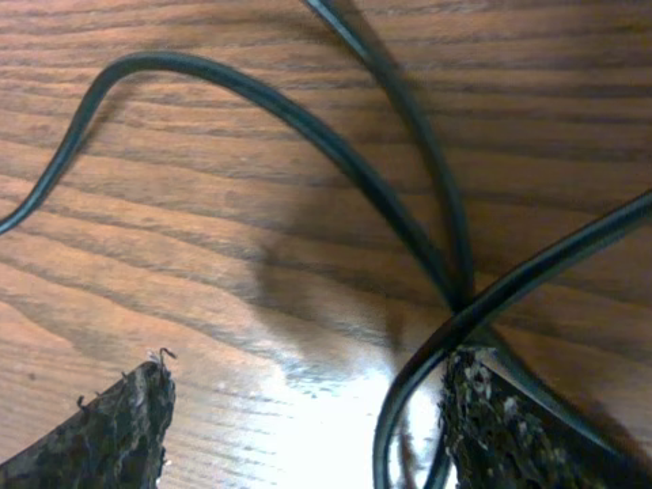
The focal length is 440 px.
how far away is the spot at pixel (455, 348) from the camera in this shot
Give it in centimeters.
11.3 cm

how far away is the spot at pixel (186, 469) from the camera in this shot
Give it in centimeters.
13.9 cm

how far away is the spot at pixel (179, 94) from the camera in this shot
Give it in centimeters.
13.3 cm

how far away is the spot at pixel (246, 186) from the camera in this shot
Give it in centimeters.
12.8 cm

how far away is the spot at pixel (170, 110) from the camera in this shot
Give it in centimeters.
13.4 cm

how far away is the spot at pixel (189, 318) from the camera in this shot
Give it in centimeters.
13.6 cm

